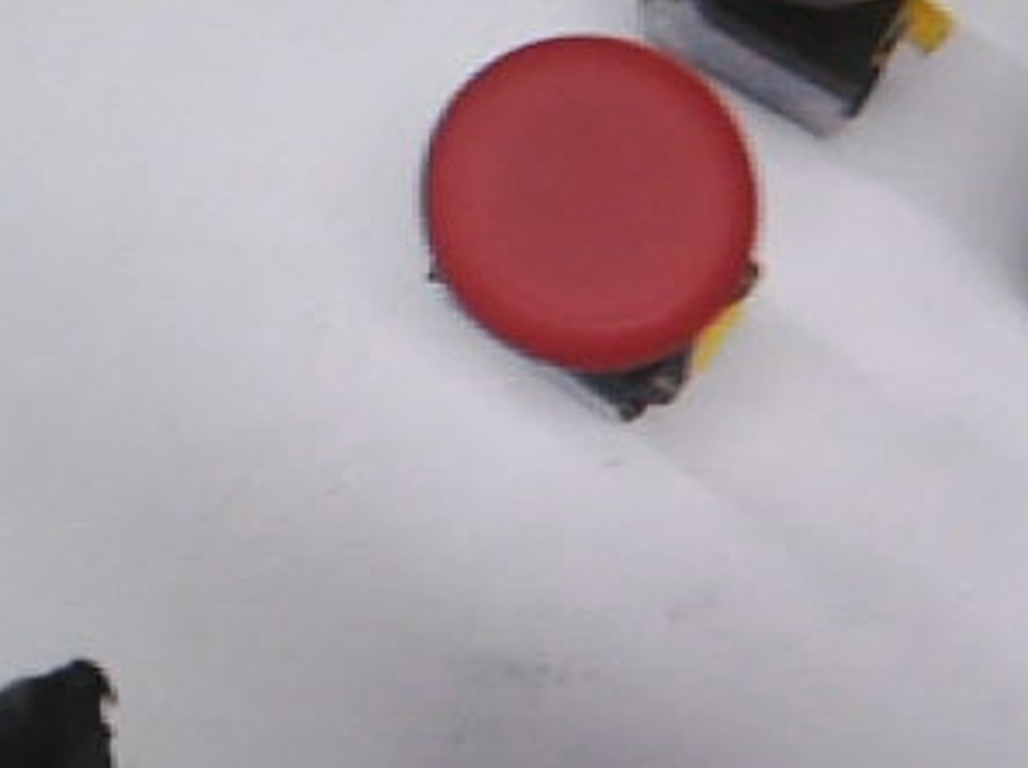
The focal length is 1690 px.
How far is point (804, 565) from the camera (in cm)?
26.1
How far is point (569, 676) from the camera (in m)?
0.256
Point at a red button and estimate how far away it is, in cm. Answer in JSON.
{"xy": [586, 181], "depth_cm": 18.9}
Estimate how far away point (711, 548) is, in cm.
26.0
